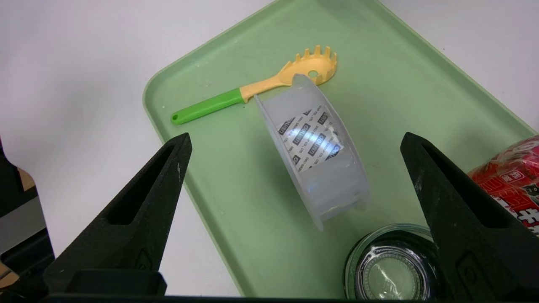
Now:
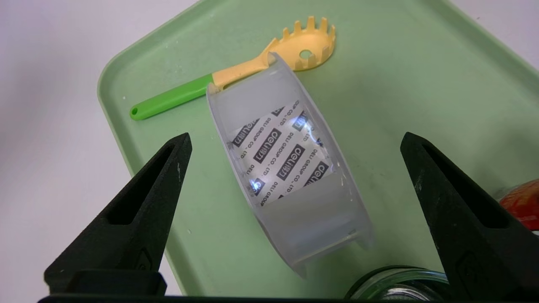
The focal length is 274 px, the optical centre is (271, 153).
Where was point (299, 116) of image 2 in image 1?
[321, 115]
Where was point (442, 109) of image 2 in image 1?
[419, 116]
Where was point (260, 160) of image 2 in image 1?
[297, 143]
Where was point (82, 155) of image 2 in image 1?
[129, 153]
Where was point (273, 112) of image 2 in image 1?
[304, 113]
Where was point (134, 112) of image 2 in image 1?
[174, 118]
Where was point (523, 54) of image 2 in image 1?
[477, 76]
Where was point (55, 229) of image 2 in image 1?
hidden
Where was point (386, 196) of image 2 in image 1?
[378, 182]
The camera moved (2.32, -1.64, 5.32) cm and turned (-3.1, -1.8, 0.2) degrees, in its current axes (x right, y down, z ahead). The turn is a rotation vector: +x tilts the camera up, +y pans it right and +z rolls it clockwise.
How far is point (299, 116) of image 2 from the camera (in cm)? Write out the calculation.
Same point in image 1: (321, 115)
Lens distortion: small
Corrected for the turn = (321, 115) rotated by (3.1, 1.8, -0.2) degrees = (330, 99)
Disparity in x = 330 - 299 = 31 px
Pixels from centre = 330 - 271 = 59 px
Depth = (focal length * move right - pixels from centre * move ahead) / disparity = (274 * 2.32 - 59 * 5.32) / 31 = (635.68 - 313.88) / 31 = 321.8 / 31 = 10.4 cm
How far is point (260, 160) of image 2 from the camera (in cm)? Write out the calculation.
Same point in image 1: (297, 143)
Lens distortion: small
Corrected for the turn = (297, 143) rotated by (3.1, 1.8, -0.2) degrees = (306, 128)
Disparity in x = 306 - 260 = 46 px
Pixels from centre = 306 - 271 = 35 px
Depth = (focal length * move right - pixels from centre * move ahead) / disparity = (274 * 2.32 - 35 * 5.32) / 46 = (635.68 - 186.2) / 46 = 449.48 / 46 = 9.8 cm
